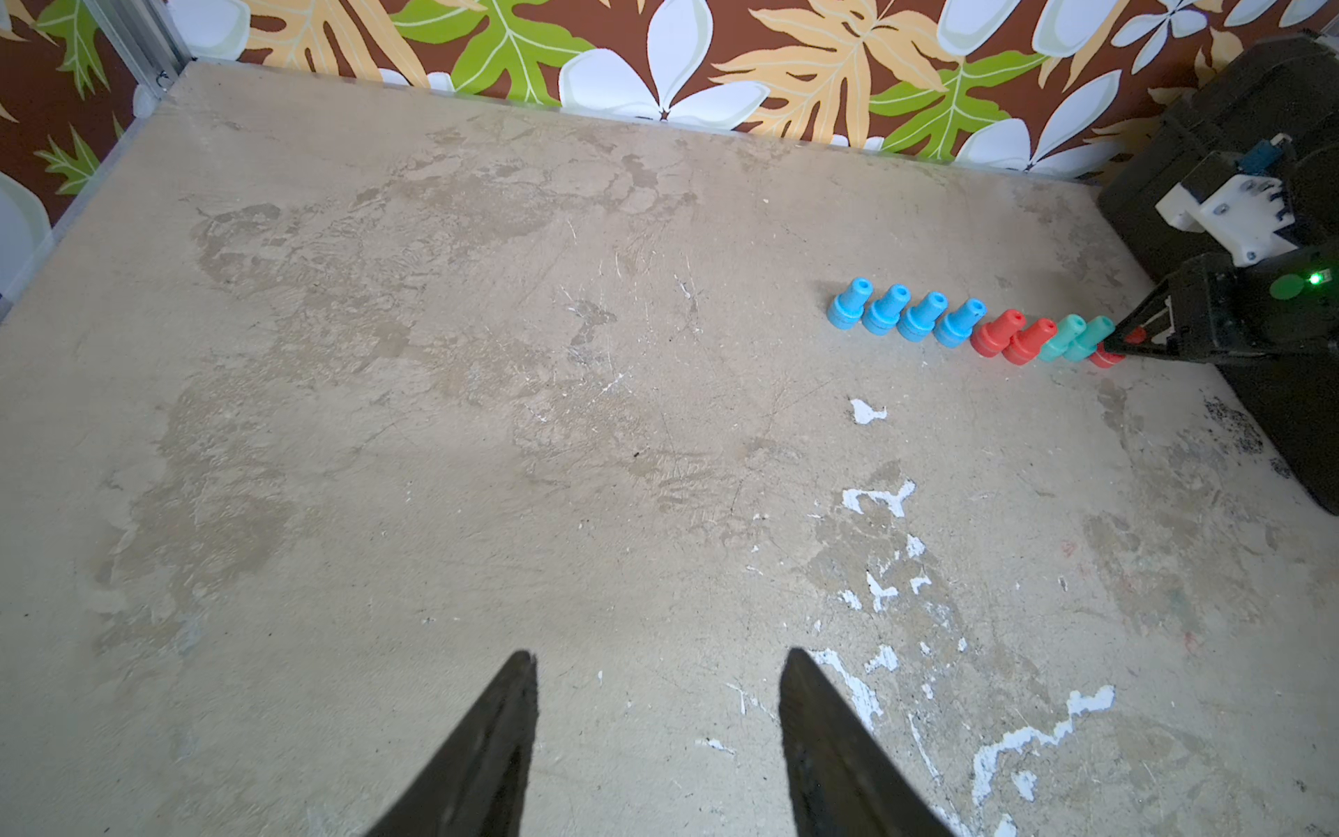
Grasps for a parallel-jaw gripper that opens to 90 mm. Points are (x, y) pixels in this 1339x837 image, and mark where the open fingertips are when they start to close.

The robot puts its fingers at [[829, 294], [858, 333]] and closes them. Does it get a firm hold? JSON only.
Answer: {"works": true}

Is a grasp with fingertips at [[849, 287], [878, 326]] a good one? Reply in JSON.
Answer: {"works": false, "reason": "slips"}

